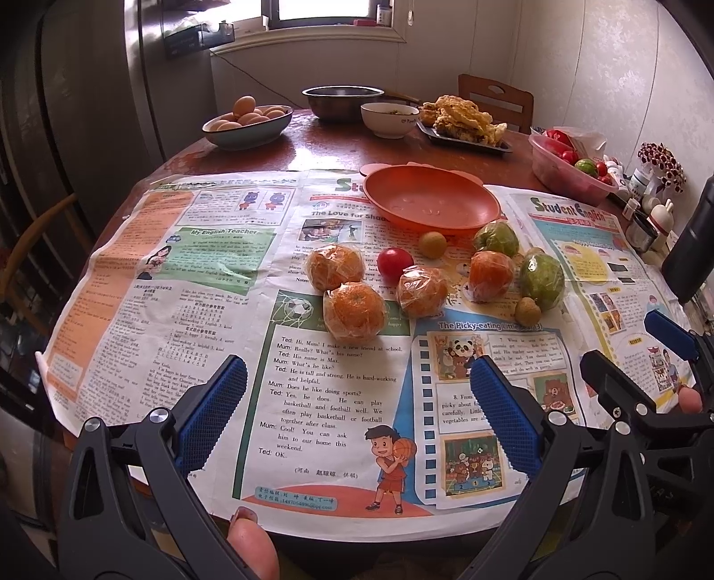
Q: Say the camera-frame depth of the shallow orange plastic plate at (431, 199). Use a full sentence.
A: The image puts the shallow orange plastic plate at (431, 199) at a depth of 13 inches.
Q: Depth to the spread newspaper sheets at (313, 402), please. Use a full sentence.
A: The distance from the camera to the spread newspaper sheets at (313, 402) is 6 inches.
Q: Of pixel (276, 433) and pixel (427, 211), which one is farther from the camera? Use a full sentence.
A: Between pixel (276, 433) and pixel (427, 211), the one that lies farther from the camera is pixel (427, 211).
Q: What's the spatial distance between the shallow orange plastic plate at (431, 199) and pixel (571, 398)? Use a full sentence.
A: The shallow orange plastic plate at (431, 199) and pixel (571, 398) sit about 11 inches from each other.
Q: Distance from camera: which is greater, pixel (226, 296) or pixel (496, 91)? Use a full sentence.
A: Of pixel (226, 296) and pixel (496, 91), the one farther from the camera is pixel (496, 91).
